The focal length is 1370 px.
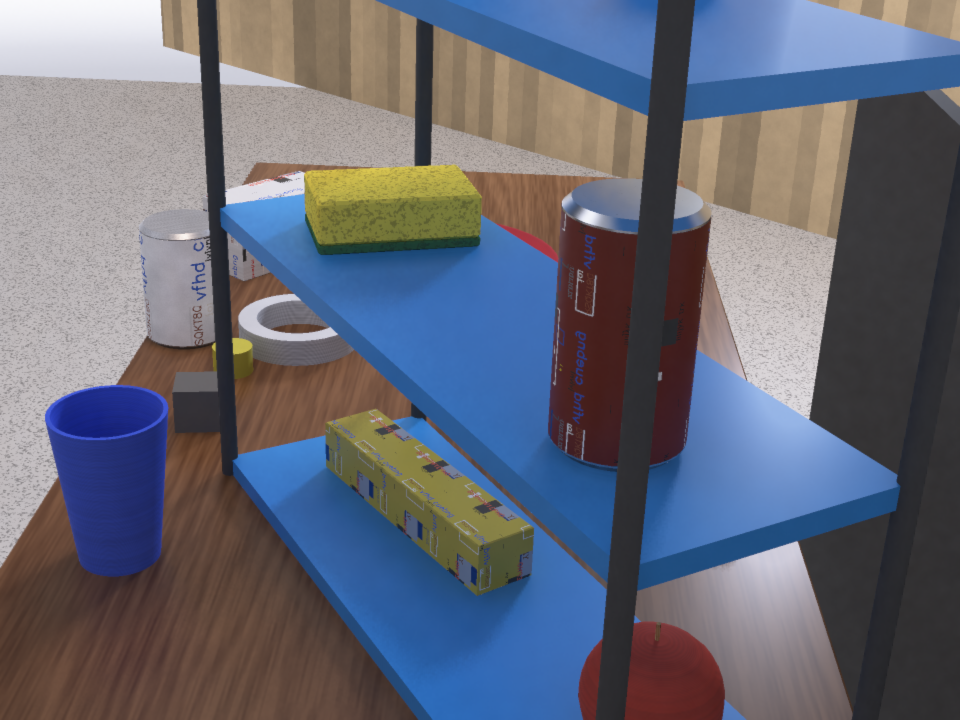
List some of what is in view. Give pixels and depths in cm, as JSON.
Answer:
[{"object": "can", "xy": [177, 278], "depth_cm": 119.6}]

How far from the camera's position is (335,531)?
941 millimetres

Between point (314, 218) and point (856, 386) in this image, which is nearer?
point (314, 218)

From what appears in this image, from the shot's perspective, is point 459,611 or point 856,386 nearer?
point 459,611

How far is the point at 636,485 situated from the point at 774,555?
456mm

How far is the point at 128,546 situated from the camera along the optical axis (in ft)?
2.943

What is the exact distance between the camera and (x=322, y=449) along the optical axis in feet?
3.428

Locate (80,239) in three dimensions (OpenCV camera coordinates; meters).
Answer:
(-1.150, -0.347, 3.937)

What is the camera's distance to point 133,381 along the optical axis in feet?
3.834

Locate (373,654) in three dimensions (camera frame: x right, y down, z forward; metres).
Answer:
(-0.065, 0.179, 0.833)

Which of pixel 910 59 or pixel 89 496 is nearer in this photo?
pixel 910 59

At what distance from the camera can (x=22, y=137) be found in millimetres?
4838

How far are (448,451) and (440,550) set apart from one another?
0.156m

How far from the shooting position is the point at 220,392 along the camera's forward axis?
3.286ft

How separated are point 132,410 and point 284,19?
4910 mm

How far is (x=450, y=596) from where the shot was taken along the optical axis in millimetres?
876

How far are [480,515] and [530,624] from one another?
0.269ft

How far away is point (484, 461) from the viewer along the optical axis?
65.1 centimetres
